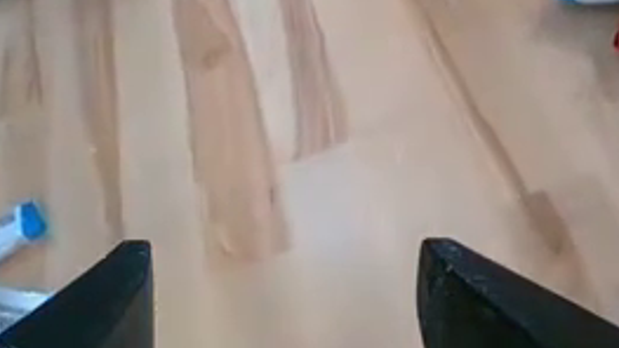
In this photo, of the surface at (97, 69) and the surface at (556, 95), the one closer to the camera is the surface at (556, 95).
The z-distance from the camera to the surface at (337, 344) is 32.0 centimetres.
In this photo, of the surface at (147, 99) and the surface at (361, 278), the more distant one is the surface at (147, 99).
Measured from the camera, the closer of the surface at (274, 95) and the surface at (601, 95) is the surface at (601, 95).
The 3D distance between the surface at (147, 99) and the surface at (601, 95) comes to 24.5 centimetres.
